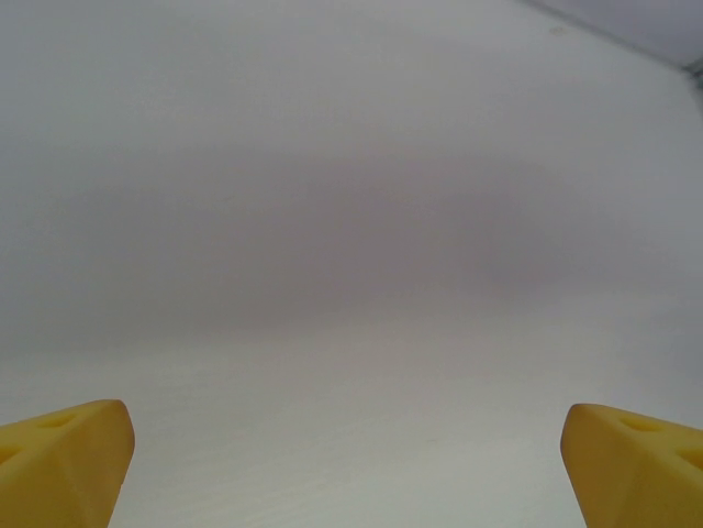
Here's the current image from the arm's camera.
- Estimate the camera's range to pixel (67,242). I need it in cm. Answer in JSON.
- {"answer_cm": 19.5}
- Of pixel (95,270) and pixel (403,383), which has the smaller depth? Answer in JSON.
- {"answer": "pixel (95,270)"}
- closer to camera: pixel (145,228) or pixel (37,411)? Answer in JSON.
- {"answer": "pixel (37,411)"}
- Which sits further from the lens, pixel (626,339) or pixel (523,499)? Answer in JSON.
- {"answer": "pixel (626,339)"}
